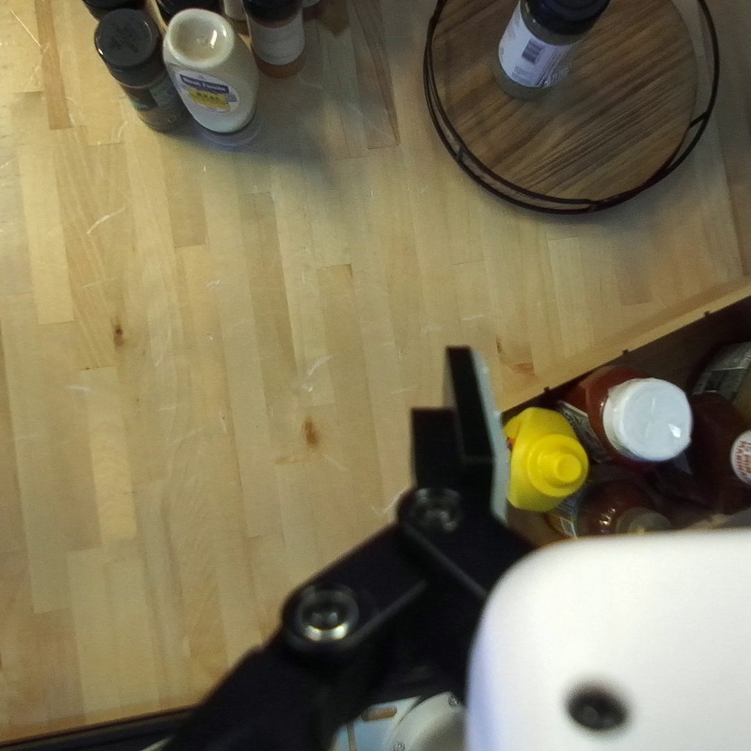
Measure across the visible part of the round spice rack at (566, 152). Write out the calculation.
Physical size ≈ 24.5 cm
Edge pixels: (428, 106), (713, 106)
Apparent size = 713 - 428 = 285 px
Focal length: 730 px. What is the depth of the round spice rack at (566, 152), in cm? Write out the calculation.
Depth = focal length * physical size / apparent size = 730 * 24.5 / 285 = 62.8 cm
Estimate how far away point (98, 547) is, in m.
0.575
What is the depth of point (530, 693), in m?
0.074
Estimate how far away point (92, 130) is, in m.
0.594
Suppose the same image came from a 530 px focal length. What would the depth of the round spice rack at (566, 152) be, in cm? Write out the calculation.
Depth = focal length * physical size / apparent size = 530 * 24.5 / 285 = 45.6 cm
